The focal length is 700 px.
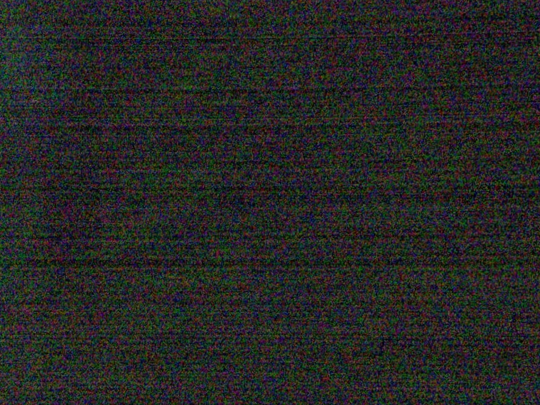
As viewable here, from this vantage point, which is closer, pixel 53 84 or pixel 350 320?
pixel 53 84

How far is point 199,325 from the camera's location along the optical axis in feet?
22.8

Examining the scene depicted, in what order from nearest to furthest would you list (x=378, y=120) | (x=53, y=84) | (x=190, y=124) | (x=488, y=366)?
1. (x=53, y=84)
2. (x=488, y=366)
3. (x=378, y=120)
4. (x=190, y=124)

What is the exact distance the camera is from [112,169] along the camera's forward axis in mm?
8032

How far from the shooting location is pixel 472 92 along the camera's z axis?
616 cm

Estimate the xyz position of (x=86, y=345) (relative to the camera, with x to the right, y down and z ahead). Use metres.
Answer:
(-2.00, 1.50, 7.35)

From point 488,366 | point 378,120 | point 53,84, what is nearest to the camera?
point 53,84

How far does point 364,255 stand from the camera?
6630 millimetres

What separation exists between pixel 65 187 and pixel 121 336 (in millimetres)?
1925

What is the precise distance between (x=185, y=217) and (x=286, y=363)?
1.66 m

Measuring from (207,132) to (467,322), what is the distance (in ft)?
9.35

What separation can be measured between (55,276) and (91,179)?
129 centimetres

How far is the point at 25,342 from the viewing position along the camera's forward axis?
7906mm

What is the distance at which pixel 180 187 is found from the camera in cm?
658

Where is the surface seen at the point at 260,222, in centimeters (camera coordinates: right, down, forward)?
(-11, 18, 691)

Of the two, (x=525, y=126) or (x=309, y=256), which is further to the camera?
(x=309, y=256)

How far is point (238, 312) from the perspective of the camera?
6639 mm

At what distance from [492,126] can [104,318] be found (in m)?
4.34

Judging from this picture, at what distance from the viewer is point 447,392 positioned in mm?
5791

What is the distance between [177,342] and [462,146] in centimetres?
322

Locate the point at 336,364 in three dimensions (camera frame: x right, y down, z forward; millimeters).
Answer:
(569, 1369, 6212)

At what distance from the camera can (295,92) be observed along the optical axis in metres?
6.28
